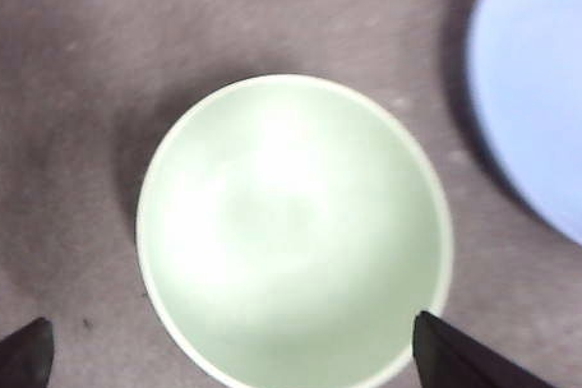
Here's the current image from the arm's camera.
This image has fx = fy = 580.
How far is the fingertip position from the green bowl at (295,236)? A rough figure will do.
7 in
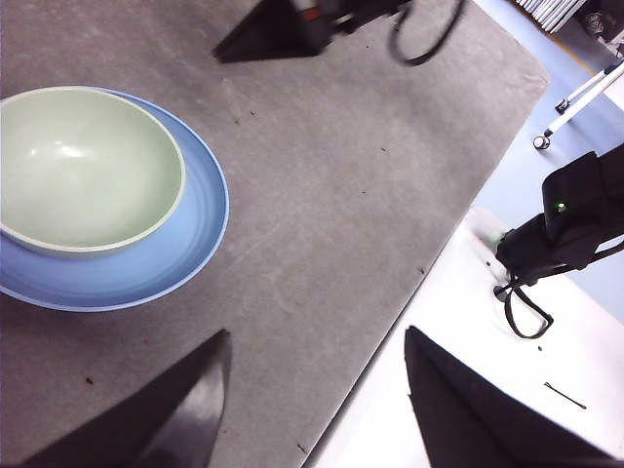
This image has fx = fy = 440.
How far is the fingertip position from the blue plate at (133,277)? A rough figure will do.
9 in
